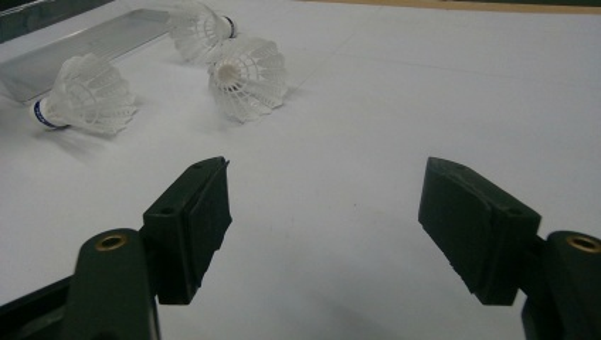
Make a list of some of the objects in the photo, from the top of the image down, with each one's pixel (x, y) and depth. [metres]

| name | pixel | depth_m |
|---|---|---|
| white shuttlecock | [194, 29] | 0.321 |
| white shuttlecock | [247, 77] | 0.236 |
| clear plastic tray | [26, 77] | 0.357 |
| white shuttlecock | [90, 94] | 0.264 |

